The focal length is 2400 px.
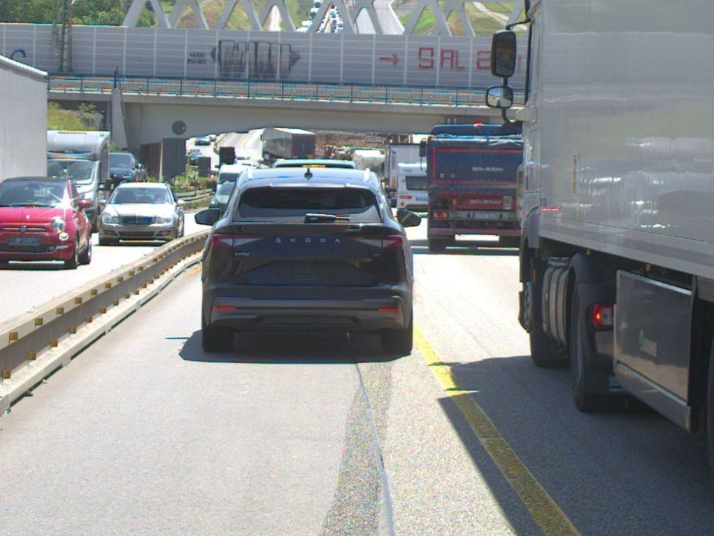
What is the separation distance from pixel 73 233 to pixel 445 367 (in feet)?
67.0

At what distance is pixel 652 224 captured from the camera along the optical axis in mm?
12779

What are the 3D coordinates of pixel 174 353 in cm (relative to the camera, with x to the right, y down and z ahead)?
(-151, 70, 1980)

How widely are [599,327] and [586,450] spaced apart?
2167 mm

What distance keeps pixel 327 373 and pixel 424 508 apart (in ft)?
25.4

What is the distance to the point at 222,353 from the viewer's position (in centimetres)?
2033

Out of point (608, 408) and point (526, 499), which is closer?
point (526, 499)

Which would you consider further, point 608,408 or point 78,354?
point 78,354

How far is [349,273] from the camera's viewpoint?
19.4 meters

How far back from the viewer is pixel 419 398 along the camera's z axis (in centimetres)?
1680

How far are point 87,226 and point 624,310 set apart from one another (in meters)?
25.2

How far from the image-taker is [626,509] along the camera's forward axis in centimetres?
1128

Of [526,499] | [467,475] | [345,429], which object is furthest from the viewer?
[345,429]

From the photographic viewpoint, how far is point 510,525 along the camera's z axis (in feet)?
35.1

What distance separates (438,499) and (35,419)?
13.9 feet

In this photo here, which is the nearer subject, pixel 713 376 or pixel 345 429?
pixel 713 376

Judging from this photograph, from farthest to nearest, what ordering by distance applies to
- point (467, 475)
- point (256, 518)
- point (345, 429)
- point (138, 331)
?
point (138, 331), point (345, 429), point (467, 475), point (256, 518)

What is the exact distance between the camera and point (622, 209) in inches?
555

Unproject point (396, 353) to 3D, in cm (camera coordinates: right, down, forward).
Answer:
(34, 74, 2084)

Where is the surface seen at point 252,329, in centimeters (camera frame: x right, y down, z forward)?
(-85, 50, 1959)

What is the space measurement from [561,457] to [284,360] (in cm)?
674

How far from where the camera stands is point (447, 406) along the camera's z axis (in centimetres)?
1625

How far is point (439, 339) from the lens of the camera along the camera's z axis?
22.8 meters
